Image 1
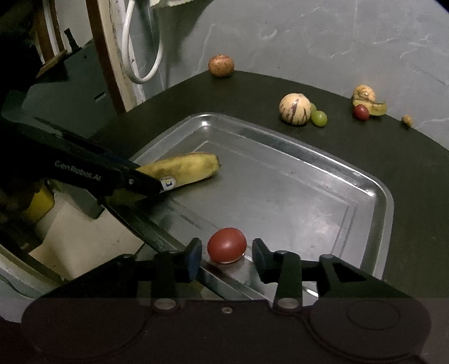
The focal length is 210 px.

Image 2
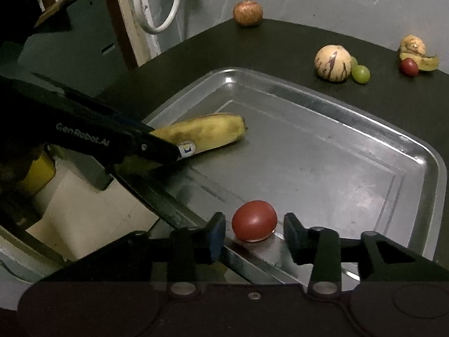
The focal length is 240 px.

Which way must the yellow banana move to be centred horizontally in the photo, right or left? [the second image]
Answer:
Left
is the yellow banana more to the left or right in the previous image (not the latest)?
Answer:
Right
